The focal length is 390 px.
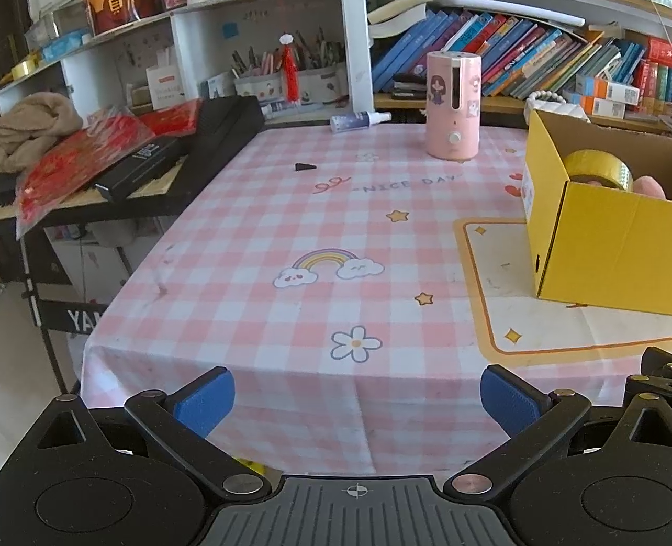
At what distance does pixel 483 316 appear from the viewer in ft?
1.01

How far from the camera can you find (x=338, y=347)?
0.987ft

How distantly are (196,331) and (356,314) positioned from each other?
0.14m

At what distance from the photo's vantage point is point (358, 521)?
5.1 centimetres

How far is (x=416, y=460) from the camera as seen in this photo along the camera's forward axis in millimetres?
351

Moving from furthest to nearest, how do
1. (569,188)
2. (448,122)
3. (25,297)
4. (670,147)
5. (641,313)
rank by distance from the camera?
(25,297)
(448,122)
(670,147)
(641,313)
(569,188)

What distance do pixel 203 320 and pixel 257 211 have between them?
194 mm

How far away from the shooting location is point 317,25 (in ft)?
2.78

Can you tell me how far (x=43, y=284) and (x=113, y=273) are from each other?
2.970ft

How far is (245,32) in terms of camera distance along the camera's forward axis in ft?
2.95

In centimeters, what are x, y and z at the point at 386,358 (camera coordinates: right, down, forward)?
(3.7, 6.4, 28.7)

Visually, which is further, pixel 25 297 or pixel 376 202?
pixel 25 297

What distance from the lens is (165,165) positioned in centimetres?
60.4

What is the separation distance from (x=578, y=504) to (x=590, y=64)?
2.989 ft

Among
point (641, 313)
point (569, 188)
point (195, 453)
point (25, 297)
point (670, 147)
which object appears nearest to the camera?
point (195, 453)

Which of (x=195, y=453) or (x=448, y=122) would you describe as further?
(x=448, y=122)

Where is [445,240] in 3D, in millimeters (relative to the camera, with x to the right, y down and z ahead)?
(114, -34, 397)

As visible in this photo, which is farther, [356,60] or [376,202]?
[356,60]

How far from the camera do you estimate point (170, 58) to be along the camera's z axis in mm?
799

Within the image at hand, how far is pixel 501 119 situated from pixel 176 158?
2.051 feet

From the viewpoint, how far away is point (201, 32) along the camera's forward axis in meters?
0.81

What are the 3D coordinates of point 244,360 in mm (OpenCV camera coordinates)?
(-73, 69, 300)

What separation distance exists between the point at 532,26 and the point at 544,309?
65.9cm
